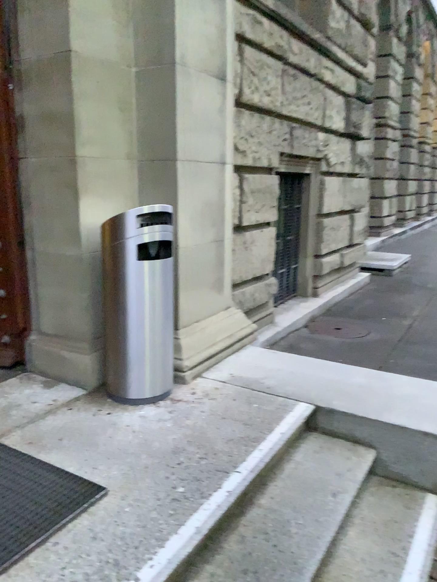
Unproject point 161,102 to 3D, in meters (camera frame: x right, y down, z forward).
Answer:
(-0.32, -1.05, 2.77)

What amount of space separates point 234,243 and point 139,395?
1889 mm

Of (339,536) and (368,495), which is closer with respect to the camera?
(339,536)

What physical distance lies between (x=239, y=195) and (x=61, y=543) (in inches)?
119

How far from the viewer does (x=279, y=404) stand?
2.62 metres

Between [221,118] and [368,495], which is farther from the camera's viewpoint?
[221,118]

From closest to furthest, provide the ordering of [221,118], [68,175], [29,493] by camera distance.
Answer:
[29,493]
[68,175]
[221,118]

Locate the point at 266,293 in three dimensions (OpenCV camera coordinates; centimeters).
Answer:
(49, 9, 484)

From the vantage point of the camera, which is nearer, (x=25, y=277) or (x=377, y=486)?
(x=377, y=486)

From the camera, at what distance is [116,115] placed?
8.82 ft

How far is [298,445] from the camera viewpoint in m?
2.46

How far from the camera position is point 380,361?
4.36m

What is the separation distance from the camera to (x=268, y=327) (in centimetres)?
499

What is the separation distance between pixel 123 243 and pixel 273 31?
3.07 meters

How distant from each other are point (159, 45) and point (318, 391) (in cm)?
216

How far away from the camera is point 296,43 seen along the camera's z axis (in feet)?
16.1

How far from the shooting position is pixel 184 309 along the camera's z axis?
2.93 m

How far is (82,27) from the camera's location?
8.02 feet

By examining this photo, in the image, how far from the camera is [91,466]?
6.56 feet

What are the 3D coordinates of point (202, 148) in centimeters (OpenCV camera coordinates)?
(-9, -83, 295)

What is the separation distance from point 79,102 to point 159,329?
4.08 ft

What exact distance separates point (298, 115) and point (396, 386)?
3.17 metres

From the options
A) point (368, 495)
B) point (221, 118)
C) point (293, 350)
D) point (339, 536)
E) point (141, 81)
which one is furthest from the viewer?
point (293, 350)
